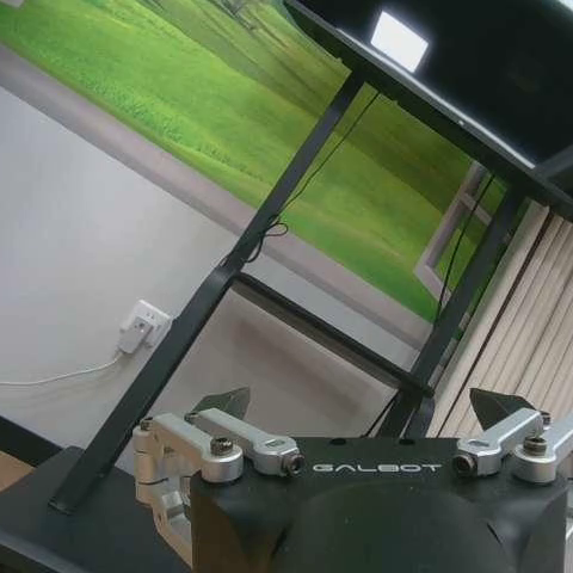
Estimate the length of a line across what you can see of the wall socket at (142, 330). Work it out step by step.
Physical span ≈ 12.0 cm
Endpoints: (127, 353), (157, 309)
Span in pixels = √((157 - 127)² + (353 - 309)²) = 53 px
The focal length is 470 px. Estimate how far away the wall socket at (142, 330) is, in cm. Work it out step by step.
Depth = focal length × physical span / span in pixels = 470 × 12.0 / 53 = 106.4 cm
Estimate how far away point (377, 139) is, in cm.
129.3
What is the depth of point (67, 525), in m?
0.737
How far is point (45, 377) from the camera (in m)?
1.057
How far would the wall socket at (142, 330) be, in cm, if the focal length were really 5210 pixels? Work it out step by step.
Depth = focal length × physical span / span in pixels = 5210 × 12.0 / 53 = 1179.6 cm
